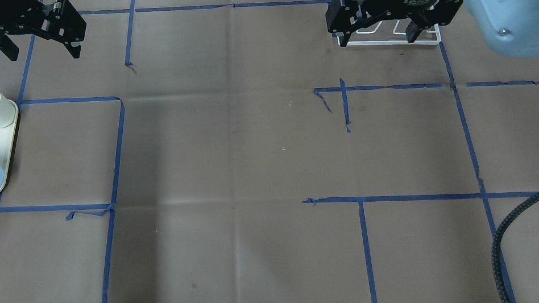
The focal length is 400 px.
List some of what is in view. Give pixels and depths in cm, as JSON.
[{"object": "black braided cable", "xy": [497, 256], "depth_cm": 71.4}]
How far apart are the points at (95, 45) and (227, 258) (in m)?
0.574
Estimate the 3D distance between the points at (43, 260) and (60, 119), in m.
0.291
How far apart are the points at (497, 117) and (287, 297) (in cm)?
57.0
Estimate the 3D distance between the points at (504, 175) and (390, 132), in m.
0.222
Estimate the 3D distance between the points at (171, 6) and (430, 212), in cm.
72.9
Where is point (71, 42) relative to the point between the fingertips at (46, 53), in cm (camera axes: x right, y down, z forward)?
5.0, -1.0, -3.6
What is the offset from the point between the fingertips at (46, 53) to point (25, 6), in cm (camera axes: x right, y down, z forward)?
2.7, -4.0, -11.5
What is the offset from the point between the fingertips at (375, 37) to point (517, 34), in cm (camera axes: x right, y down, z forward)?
-3.0, 4.6, -30.8
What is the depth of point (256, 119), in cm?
85.8
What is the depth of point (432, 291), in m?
0.705
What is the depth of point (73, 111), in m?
0.891
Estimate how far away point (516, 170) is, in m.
0.783
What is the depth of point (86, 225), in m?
0.782
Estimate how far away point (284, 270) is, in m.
0.727
